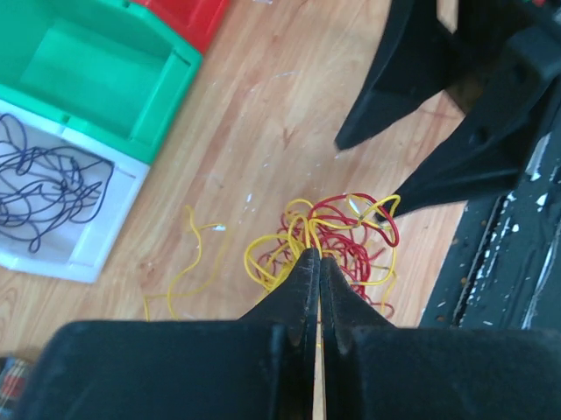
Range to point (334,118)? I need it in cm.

Depth: 40.2 centimeters.

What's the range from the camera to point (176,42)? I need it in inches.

It's 14.3 inches away.

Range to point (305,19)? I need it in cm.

The depth is 41.6 centimeters.

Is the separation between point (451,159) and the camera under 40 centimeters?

Yes.

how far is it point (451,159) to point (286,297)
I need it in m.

About 0.120 meters, straight-line.

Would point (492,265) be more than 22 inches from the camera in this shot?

No.

